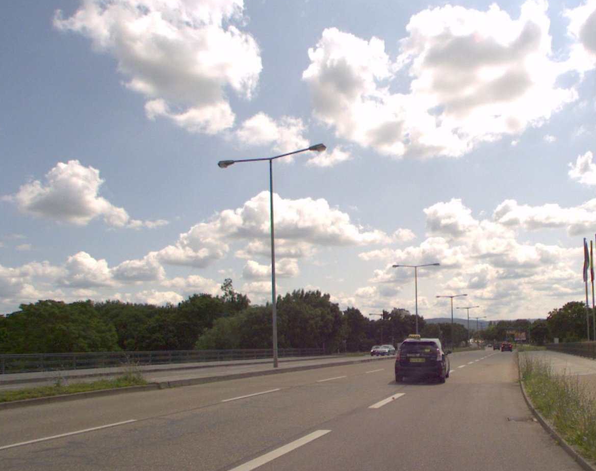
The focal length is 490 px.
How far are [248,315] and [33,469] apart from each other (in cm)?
6500

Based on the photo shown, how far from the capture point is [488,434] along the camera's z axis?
278 inches

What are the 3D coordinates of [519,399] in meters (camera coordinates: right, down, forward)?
(5.41, 3.87, 10.94)

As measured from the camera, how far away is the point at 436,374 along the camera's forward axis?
49.7 feet

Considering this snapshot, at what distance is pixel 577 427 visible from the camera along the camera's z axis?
6.23 meters

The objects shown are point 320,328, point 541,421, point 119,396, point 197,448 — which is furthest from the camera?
point 320,328

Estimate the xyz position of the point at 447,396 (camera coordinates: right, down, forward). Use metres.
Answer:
(3.95, 4.11, 12.12)

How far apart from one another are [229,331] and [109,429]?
6949 centimetres

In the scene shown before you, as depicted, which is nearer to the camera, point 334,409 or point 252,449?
point 252,449

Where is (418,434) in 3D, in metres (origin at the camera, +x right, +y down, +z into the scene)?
(1.91, 3.09, 7.33)

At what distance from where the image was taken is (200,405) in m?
11.4

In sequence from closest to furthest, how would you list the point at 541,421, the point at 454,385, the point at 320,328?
the point at 541,421 < the point at 454,385 < the point at 320,328

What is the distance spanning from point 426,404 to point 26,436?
7707 mm

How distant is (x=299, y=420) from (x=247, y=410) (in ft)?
5.84

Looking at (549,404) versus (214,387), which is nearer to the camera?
(549,404)

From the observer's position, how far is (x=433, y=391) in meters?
13.3

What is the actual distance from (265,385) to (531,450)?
11.2 meters

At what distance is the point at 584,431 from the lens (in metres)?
5.46

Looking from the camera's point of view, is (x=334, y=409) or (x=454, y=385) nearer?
(x=334, y=409)

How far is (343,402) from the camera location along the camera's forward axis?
11.5m

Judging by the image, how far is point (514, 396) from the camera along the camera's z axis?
1162 cm

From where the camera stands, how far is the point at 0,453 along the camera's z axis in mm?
6964

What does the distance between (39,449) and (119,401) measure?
518 centimetres
